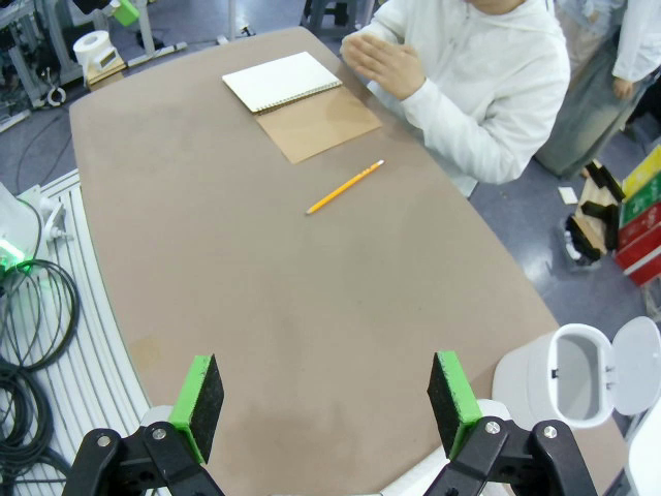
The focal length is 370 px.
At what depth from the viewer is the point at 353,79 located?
746 millimetres

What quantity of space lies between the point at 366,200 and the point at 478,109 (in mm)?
287

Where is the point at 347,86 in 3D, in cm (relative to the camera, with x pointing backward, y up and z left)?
(-73.0, 36.2, -3.6)

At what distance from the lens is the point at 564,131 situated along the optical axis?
67.66 inches

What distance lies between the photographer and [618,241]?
1820 mm

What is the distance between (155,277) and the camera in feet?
1.637

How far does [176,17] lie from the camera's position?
2.272 metres

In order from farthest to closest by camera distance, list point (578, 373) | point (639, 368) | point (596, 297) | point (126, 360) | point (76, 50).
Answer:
1. point (596, 297)
2. point (76, 50)
3. point (126, 360)
4. point (578, 373)
5. point (639, 368)

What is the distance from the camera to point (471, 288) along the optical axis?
55.9cm

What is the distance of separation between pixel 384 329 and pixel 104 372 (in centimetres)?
47.8

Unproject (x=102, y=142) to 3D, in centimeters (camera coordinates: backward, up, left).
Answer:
(-59.3, 22.1, 42.9)

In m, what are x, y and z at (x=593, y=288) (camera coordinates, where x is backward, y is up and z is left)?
(-1.678, -0.159, -1.419)

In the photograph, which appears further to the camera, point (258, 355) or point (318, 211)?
point (318, 211)

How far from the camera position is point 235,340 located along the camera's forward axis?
478 mm

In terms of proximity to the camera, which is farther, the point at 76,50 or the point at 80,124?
the point at 76,50

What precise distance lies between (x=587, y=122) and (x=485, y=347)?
1753 mm

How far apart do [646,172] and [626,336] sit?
243.9 centimetres

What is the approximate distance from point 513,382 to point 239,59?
0.810 meters

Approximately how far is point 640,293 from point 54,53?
3.762m

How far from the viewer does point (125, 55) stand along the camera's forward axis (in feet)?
6.608

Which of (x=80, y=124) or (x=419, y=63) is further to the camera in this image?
(x=80, y=124)

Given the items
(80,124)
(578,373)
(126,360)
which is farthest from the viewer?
(80,124)

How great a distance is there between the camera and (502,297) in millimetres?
561
